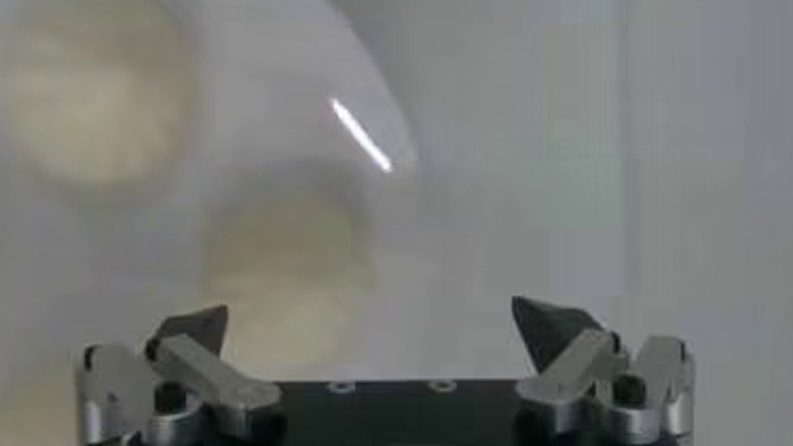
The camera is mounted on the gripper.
- Depth of the baozi from the viewer?
- 29.2 centimetres.
- I'd like to know the width of the baozi.
- 8.4 centimetres.
